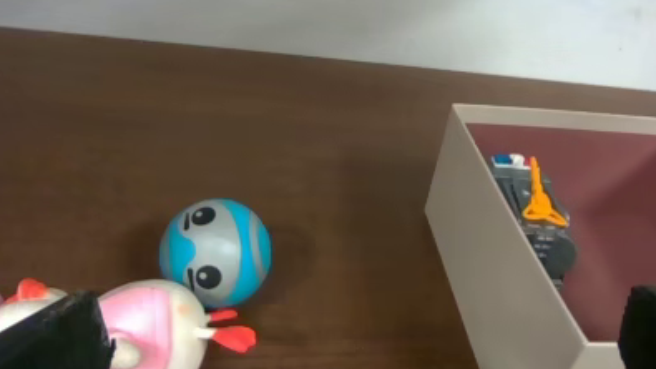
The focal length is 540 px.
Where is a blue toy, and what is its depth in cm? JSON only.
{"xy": [215, 255], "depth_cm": 27.0}
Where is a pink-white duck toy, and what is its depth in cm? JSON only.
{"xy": [156, 318], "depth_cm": 23.4}
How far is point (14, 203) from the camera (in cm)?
34.9
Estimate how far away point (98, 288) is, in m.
0.302
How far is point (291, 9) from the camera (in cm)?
59.8
